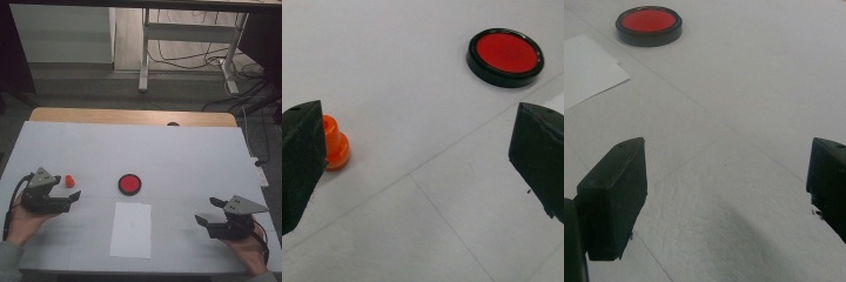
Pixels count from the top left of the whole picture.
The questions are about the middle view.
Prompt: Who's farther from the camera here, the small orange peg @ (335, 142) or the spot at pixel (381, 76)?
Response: The spot at pixel (381, 76).

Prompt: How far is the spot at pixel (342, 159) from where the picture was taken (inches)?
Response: I'd estimate 6.5 inches.

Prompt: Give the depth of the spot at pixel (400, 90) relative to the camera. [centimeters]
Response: I'd say 21.4 centimeters.

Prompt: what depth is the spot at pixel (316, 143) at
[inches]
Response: 3.7 inches, roughly.

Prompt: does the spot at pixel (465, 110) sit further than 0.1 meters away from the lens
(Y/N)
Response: Y.

